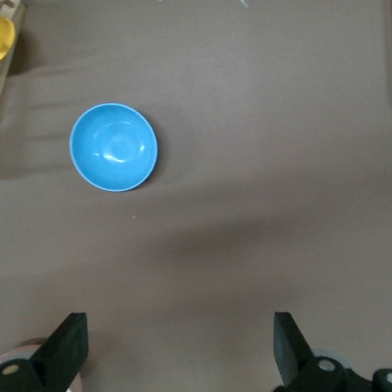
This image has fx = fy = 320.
**Find the left/right offset of the blue bowl at (114,147) relative to the tips of the gripper.**
left 13.5 centimeters

**How far ahead along the tool axis is the blue bowl at (114,147) from the TCP?**
36.8 centimeters

